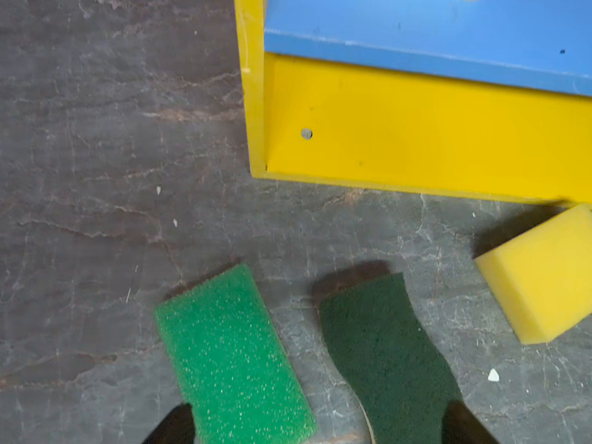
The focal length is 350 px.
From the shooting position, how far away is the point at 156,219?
27.9 centimetres

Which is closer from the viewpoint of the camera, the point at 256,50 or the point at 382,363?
the point at 256,50

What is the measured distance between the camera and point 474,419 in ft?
0.272

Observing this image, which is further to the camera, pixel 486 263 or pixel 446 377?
pixel 486 263

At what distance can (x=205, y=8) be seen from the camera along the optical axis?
344mm

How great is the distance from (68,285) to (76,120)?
12.7 centimetres

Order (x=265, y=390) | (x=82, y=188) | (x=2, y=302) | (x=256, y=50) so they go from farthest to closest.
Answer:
(x=82, y=188) → (x=2, y=302) → (x=265, y=390) → (x=256, y=50)

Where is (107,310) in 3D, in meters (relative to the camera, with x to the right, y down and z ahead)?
(-0.130, 0.058, 0.257)

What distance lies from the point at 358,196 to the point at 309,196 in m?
0.042

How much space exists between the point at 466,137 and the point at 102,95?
31.5cm

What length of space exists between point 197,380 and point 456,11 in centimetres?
24.5

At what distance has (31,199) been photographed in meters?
0.277

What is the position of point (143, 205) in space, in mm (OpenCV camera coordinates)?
(-116, -12, 281)

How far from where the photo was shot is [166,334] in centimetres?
23.5

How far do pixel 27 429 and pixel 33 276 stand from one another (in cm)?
9.1

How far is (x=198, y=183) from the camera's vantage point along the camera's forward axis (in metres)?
0.290

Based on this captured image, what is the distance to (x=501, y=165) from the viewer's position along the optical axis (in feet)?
0.992

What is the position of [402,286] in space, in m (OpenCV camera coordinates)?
(0.079, 0.044, 0.256)

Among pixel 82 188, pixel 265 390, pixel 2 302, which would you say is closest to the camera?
pixel 265 390

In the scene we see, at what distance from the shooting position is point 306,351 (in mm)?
257

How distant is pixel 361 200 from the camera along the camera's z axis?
0.970 ft

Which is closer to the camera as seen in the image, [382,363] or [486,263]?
[382,363]

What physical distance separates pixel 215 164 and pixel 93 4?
0.620ft
